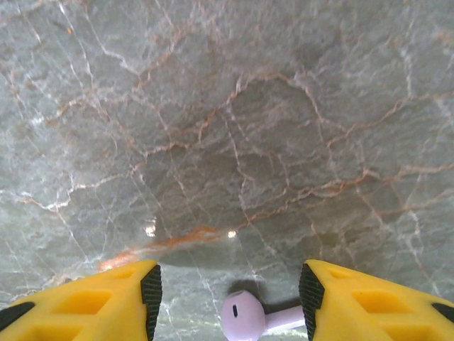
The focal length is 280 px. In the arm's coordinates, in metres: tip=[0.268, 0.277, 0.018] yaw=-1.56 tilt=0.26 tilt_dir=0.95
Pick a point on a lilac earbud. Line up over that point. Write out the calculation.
Lilac earbud: at (245, 322)
Spot straight below the gripper: (232, 266)
Offset right in the image ≈ 0.006 m
Offset up in the image ≈ -0.018 m
Image right, in the arm's axes = (cos(yaw), sin(yaw)) = (cos(-1.56), sin(-1.56)) = (0.011, -1.000)
Image up, in the arm's axes = (-sin(yaw), cos(yaw)) = (1.000, 0.011)
Move = offset right · image right + offset up · image up = 0.006 · (0.011, -1.000) + (-0.018) · (1.000, 0.011) = (-0.018, -0.006) m
Target = tip + move = (0.268, 0.277) + (-0.018, -0.006) = (0.250, 0.271) m
Distance to move = √((-0.018)² + (-0.006)²) = 0.019 m
Already lined up (within 0.02 m)? 0.019 < 0.02, so yes
